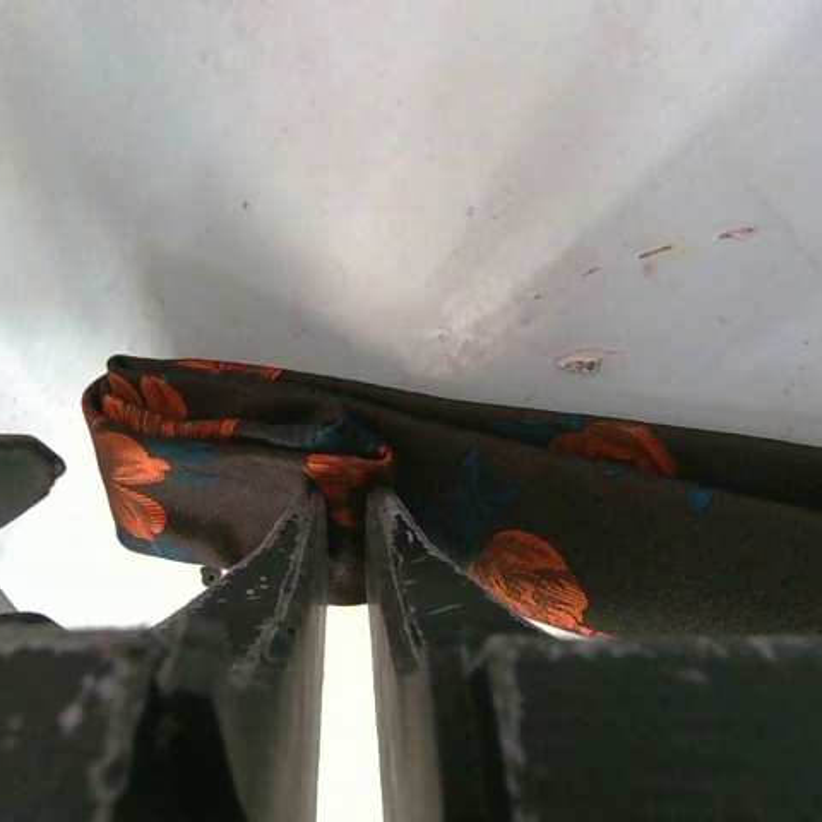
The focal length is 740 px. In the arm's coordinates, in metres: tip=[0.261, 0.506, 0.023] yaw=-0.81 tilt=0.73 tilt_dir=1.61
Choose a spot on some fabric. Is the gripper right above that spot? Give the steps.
Fabric: pixel (637, 530)
Going straight down, the gripper lands at: (345, 500)
Offset right in the image ≈ 0.056 m
Offset up in the image ≈ 0.013 m (as if seen from straight overhead; perspective puts the point's pixel below the landing spot)
Image right, in the arm's axes = (cos(yaw), sin(yaw)) = (cos(-0.81), sin(-0.81)) = (0.689, -0.724)
Image up, in the arm's axes = (-sin(yaw), cos(yaw)) = (0.724, 0.689)
Move = offset right × image right + offset up × image up = 0.056 × (0.689, -0.724) + 0.013 × (0.724, 0.689) = (0.048, -0.032) m
Target = tip + move = (0.261, 0.506) + (0.048, -0.032) = (0.309, 0.474) m
Length of the move = √(0.048² + (-0.032)²) = 0.058 m
Lined up (within 0.02 m)? 0.058 ≥ 0.02, so no
